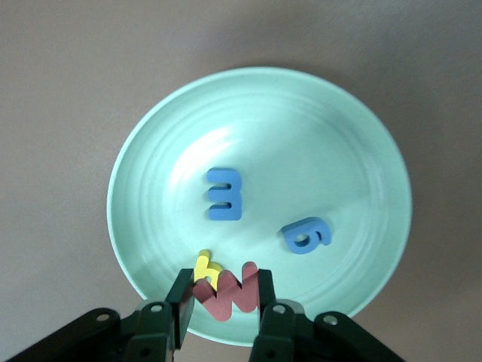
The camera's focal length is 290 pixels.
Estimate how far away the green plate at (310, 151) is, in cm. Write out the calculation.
Real span ≈ 19.1 cm
Edge pixels: (113, 170), (410, 207)
Span in pixels = √((410 − 113)² + (207 − 170)²) = 299 px
Distance from the camera = focal length × real span / span in pixels = 290 × 19.1 / 299 = 18.5 cm
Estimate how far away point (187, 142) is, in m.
0.196
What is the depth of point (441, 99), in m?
0.192
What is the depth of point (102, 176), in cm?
21.3
